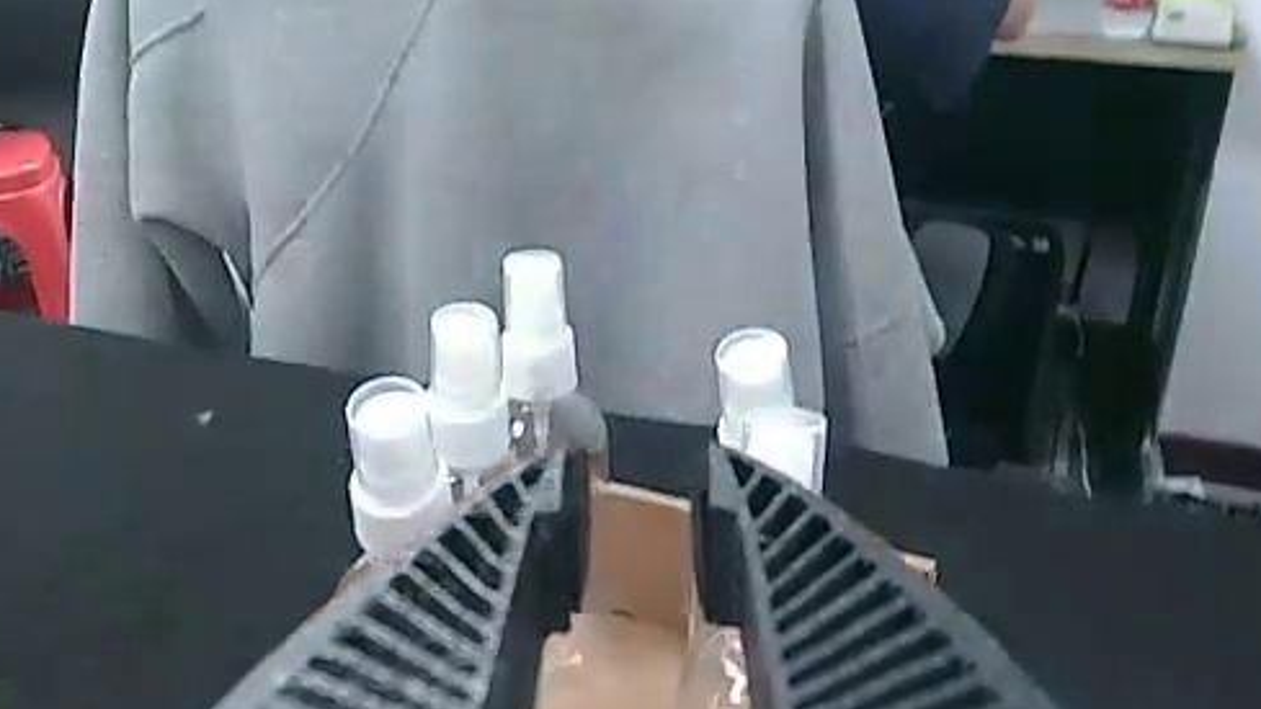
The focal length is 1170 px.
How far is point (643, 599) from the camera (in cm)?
39.9
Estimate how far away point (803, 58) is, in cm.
63.3
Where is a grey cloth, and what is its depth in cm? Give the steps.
Position in the image: (491, 130)
Opposite edges: (82, 80), (897, 209)
Size in pixels = sqrt((897 - 82)**2 + (209 - 80)**2) = 825 px
Actual size ~ 47.1 cm
Depth = focal length * actual size / size in pixels = 1170 * 47.1 / 825 = 66.8 cm
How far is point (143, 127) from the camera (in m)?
0.66
